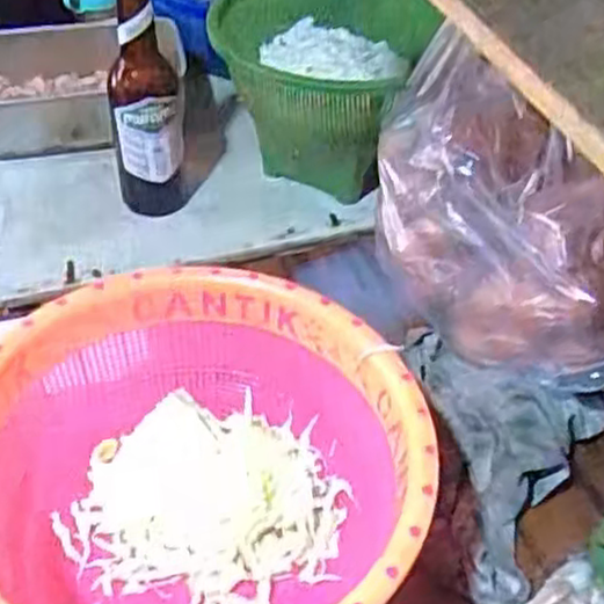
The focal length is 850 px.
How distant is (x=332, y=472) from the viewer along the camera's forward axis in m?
0.682

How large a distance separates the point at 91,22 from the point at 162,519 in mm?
690

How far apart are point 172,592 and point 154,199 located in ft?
1.469

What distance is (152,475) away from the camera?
2.270 ft

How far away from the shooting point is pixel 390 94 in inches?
32.39

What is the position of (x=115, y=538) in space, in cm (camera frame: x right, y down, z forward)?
(-14.5, 18.4, 66.2)

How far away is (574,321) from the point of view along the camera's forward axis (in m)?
0.687

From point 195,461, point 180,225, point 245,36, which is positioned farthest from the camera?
point 245,36

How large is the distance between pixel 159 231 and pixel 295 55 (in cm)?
25.0

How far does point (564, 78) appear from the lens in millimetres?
335

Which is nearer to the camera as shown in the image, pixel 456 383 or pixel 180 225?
pixel 456 383

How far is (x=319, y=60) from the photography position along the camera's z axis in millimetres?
919

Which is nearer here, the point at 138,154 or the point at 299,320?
the point at 299,320

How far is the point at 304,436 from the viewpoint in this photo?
27.66 inches

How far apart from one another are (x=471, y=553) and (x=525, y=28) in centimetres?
43.7

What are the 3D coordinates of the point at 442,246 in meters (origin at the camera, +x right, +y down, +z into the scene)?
(0.129, -0.051, 0.782)

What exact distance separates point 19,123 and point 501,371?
1.989ft

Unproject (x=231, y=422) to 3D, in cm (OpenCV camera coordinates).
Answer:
(-5.9, 10.0, 70.8)

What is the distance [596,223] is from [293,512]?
0.328 m

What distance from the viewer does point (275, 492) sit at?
66.9cm

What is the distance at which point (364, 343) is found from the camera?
2.053 feet

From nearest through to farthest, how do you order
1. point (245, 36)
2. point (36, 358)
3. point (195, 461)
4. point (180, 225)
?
point (36, 358), point (195, 461), point (180, 225), point (245, 36)

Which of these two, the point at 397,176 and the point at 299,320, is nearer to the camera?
the point at 299,320
